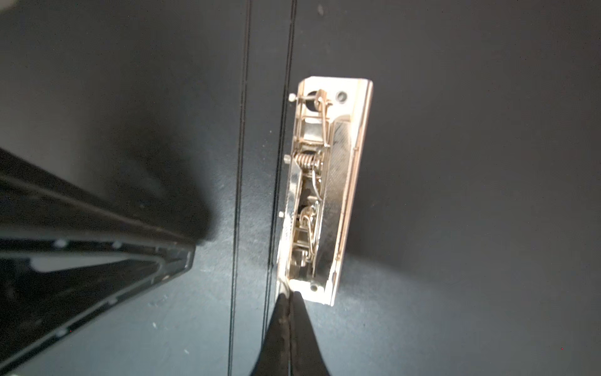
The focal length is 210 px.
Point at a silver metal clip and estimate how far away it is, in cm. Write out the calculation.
Position in the image: (332, 101)
Opposite edges: (287, 183), (354, 193)
Apparent size = sqrt((354 - 287)^2 + (193 - 183)^2) = 68 px
Real size ≈ 3.0 cm
Depth = focal length * real size / apparent size = 210 * 3.0 / 68 = 9.3 cm
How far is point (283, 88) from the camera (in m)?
0.093
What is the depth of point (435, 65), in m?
0.080
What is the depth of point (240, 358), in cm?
12.7
